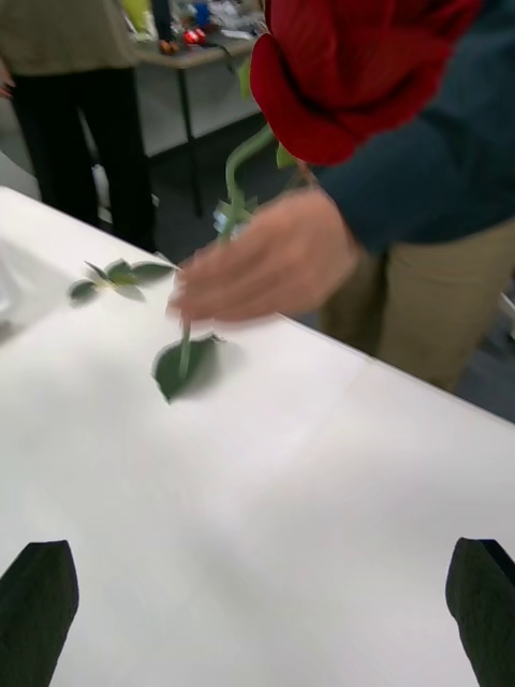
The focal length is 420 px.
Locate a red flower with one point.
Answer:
(332, 74)

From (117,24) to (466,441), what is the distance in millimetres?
1366

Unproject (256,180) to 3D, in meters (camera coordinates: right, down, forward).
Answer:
(0.029, -0.974, 2.497)

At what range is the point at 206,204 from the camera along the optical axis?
7.590ft

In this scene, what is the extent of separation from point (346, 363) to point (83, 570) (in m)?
0.350

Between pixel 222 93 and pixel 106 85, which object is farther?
pixel 222 93

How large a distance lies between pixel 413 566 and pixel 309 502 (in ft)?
0.332

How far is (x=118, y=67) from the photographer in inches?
47.72

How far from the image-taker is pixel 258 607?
340 millimetres

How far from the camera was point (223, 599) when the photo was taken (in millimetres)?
344

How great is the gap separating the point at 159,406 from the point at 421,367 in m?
0.445

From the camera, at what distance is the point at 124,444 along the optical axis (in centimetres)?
45.0

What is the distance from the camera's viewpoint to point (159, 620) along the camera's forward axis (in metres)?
0.335

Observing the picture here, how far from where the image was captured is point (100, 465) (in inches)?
17.06

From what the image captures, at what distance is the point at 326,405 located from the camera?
1.560ft

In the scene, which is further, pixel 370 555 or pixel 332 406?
pixel 332 406

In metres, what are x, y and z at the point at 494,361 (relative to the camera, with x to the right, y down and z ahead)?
(0.848, 0.057, 1.468)

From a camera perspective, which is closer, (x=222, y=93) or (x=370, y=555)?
(x=370, y=555)
